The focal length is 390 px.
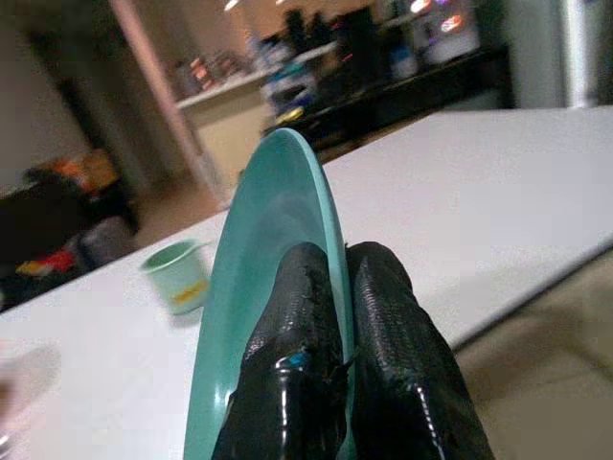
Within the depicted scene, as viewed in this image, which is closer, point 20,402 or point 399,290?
point 399,290

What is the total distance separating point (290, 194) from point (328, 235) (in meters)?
0.087

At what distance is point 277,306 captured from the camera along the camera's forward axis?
6.9 cm

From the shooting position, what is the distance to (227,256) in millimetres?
227

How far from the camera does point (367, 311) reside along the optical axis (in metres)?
0.069

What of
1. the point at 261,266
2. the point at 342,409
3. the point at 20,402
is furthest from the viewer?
the point at 20,402

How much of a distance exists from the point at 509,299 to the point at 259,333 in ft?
1.051

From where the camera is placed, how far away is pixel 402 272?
0.082 meters

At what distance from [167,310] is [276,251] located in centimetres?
36.0

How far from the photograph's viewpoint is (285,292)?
0.071m

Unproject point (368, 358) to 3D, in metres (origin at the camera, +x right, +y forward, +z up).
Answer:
(0.010, 0.063, -0.021)

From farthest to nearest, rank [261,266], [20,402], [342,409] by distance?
1. [20,402]
2. [261,266]
3. [342,409]

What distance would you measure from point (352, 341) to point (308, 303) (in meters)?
0.010

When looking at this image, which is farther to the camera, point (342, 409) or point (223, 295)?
point (223, 295)

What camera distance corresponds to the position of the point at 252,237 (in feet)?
0.688

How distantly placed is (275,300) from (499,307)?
0.309 meters

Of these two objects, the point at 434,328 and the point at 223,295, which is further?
the point at 223,295

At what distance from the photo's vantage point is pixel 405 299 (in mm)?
71

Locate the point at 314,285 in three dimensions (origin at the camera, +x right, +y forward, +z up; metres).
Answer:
(0.002, 0.073, -0.011)

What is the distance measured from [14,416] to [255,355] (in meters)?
0.522

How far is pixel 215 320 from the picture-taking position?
232 millimetres

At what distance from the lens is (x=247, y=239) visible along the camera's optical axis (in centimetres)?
21.4

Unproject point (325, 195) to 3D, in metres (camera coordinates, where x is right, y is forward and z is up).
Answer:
(0.005, 0.094, 0.007)
